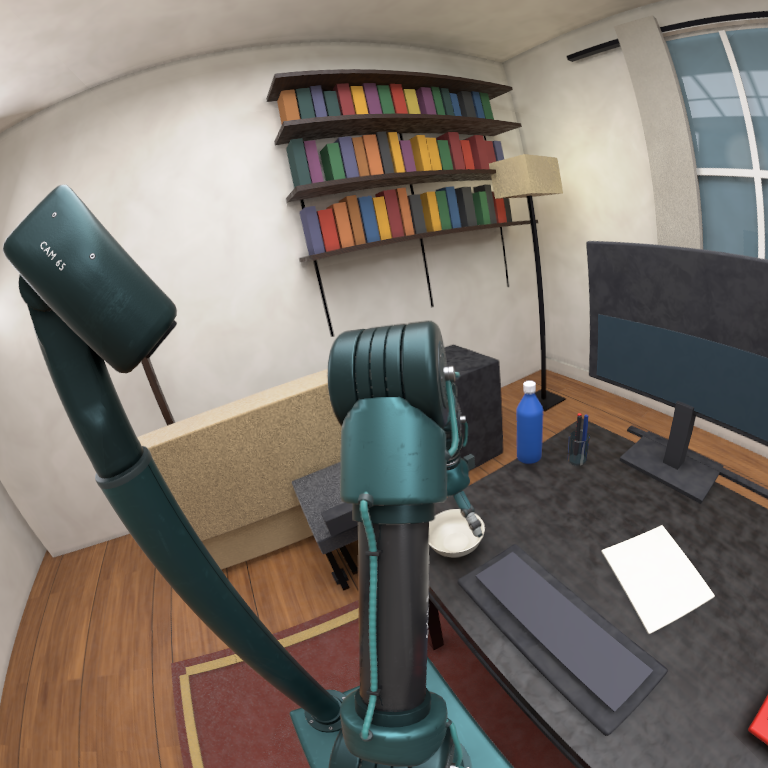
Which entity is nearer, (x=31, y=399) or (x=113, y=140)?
(x=113, y=140)

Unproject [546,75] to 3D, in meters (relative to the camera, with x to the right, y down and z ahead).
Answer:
(1.324, -2.513, 1.958)

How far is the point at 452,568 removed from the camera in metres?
0.79

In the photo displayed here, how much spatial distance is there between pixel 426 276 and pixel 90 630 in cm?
330.5

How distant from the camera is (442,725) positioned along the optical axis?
23.7 cm

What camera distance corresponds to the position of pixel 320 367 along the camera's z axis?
7.937 feet

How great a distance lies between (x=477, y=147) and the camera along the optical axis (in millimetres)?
2207

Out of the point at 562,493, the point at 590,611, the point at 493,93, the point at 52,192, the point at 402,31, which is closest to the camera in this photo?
the point at 52,192

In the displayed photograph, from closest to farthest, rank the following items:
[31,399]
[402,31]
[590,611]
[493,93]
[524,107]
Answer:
1. [590,611]
2. [31,399]
3. [402,31]
4. [493,93]
5. [524,107]

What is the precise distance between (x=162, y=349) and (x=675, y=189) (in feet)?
11.01

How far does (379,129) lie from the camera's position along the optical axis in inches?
77.59

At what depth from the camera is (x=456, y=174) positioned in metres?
2.08

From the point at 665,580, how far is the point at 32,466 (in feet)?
10.87

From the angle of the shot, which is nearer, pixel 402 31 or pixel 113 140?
pixel 113 140

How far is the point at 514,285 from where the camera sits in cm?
294.3

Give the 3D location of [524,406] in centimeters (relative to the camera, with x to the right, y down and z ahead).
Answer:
(41.9, 6.7, 101.8)

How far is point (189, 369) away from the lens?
6.687 feet

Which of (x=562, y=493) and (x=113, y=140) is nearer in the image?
(x=562, y=493)

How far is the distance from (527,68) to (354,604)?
4.00 metres

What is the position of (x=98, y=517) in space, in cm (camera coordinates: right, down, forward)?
(-211.8, 99.1, 195.6)

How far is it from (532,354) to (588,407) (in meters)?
0.87

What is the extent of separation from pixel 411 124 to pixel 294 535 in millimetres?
2643

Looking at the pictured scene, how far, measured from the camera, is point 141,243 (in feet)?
5.54
